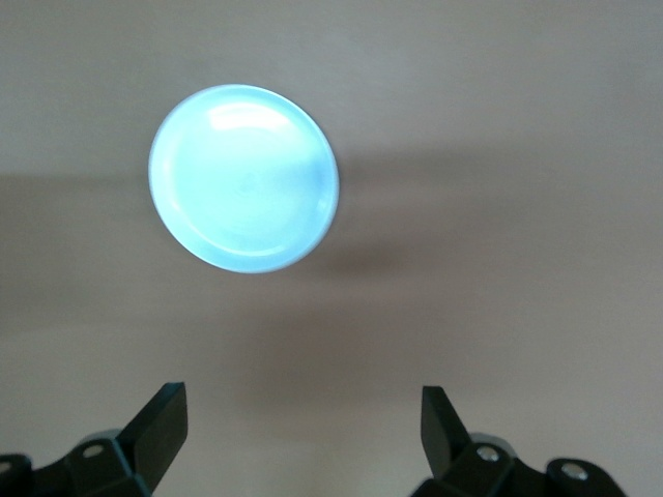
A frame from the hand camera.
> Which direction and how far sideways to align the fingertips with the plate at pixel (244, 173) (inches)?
For the plate at pixel (244, 173): 3.1 inches left.
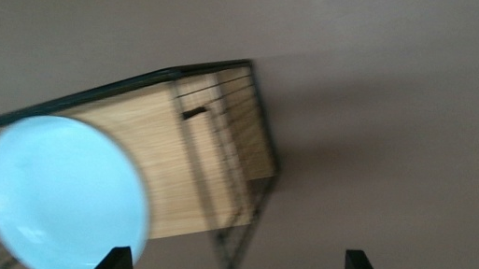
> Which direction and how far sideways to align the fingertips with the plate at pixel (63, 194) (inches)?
For the plate at pixel (63, 194): 7.9 inches left.
